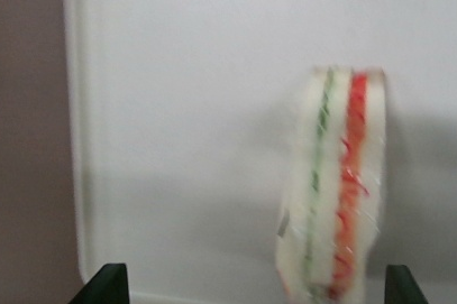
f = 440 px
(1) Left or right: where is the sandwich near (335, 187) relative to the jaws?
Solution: Right.
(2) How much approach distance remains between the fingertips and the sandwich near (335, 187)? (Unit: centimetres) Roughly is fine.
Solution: 7 centimetres.
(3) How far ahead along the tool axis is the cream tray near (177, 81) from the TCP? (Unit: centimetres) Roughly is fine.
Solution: 15 centimetres.
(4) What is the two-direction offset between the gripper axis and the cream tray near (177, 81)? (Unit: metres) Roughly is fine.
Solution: 0.07 metres to the left; 0.06 metres up.
